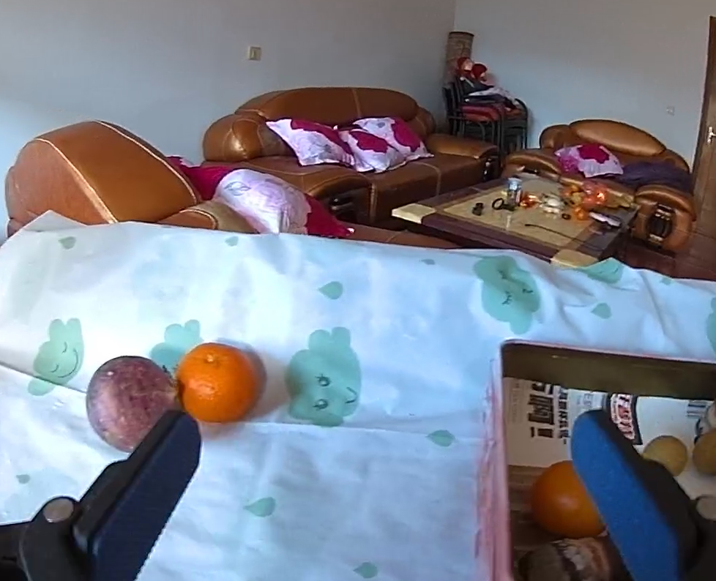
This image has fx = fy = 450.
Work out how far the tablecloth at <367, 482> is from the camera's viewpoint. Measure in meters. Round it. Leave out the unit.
0.20
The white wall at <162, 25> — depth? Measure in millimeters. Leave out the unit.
1999
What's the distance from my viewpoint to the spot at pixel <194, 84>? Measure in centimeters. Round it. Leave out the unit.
231
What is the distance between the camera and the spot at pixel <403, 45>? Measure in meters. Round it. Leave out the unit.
3.60
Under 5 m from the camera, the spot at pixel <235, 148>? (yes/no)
yes
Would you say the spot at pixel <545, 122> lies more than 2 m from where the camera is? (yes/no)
yes
